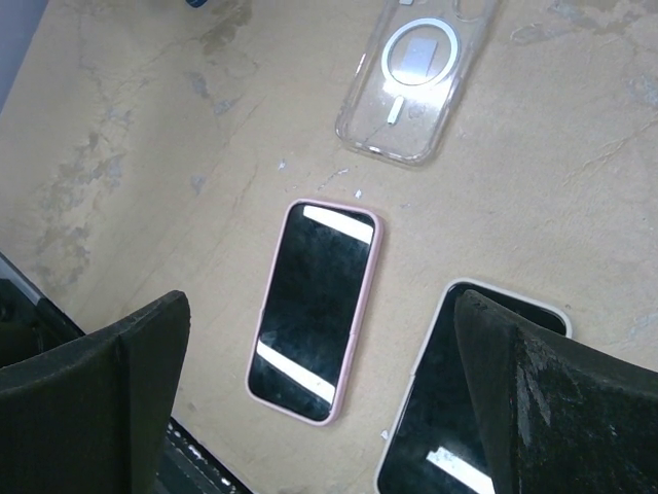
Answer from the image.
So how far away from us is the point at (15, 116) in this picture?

Approx. 52.2 cm.

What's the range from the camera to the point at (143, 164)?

Approx. 42.0 cm.

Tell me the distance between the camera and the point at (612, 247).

Approx. 25.1 cm.

